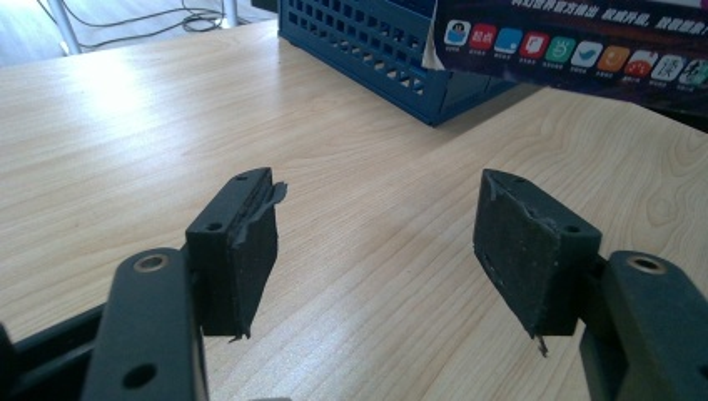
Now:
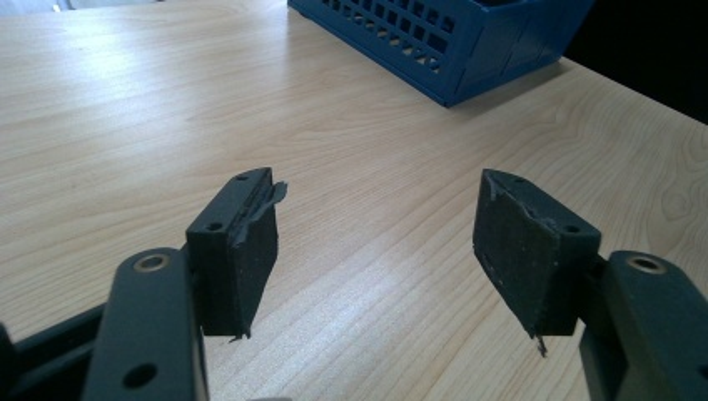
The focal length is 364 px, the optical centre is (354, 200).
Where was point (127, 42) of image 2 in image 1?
[126, 82]
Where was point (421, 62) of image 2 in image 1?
[405, 84]
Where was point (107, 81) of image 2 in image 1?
[108, 121]
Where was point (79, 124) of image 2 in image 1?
[81, 165]
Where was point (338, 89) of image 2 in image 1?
[326, 115]
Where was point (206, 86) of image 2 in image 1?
[200, 120]
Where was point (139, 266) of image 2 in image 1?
on the gripper
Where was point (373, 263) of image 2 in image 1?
[360, 284]
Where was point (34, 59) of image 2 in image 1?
[40, 105]
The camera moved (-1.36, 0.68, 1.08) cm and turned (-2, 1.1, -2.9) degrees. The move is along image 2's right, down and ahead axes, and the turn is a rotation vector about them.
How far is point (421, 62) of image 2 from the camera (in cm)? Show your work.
In image 1: (405, 84)
Lens distortion: small
With the camera's turn undone = (405, 84) rotated by (2, -1.1, 2.9) degrees = (405, 73)
Shift in x = 405 - 421 = -16 px
Pixels from centre = 405 - 354 = 51 px
Depth = (focal length * move right - pixels from centre * move ahead) / shift = (364 * (-1.36) - 51 * 1.08) / (-16) = (-495.04 - 55.08) / (-16) = -550.12 / (-16) = 34.4 cm
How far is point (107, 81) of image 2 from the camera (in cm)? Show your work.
In image 1: (108, 121)
Lens distortion: small
With the camera's turn undone = (108, 121) rotated by (2, -1.1, 2.9) degrees = (100, 94)
Shift in y = 94 - 81 = 13 px
Pixels from centre = 94 - 200 = -106 px
Depth = (focal length * move down - pixels from centre * move ahead) / shift = (364 * 0.68 - (-106) * 1.08) / 13 = (247.52 - (-114.48)) / 13 = 362 / 13 = 27.8 cm
